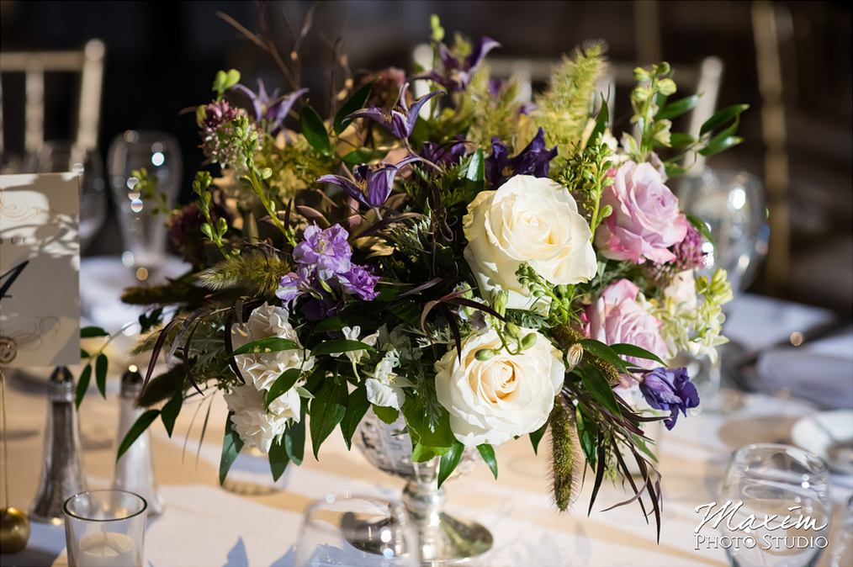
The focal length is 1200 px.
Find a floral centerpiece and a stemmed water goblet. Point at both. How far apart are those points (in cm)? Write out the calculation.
Floral centerpiece: at (439, 268), depth ~ 75.8 cm
Stemmed water goblet: at (143, 203), depth ~ 119.4 cm
Difference in the image plane ~ 29.7 cm
Depth difference = 119.4 - 75.8 = 43.6 cm
Distance = sqrt(difference in the image plane**2 + depth difference**2) = sqrt(29.7**2 + 43.6**2) = 52.8 cm
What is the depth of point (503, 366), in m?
0.726
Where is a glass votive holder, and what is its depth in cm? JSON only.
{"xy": [105, 528], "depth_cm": 75.4}
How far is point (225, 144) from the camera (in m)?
0.776
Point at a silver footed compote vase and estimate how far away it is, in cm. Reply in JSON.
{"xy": [422, 493], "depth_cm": 87.0}
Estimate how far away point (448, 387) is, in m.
0.719
